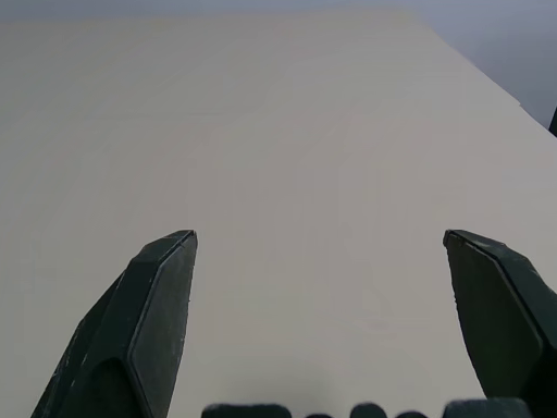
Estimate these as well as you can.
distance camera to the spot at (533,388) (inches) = 3.2
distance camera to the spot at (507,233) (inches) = 11.6
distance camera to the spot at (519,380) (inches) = 3.3
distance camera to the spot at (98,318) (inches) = 3.3
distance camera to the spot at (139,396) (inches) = 3.1
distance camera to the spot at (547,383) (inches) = 3.1
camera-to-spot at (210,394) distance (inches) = 7.9
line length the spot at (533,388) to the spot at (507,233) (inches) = 9.5
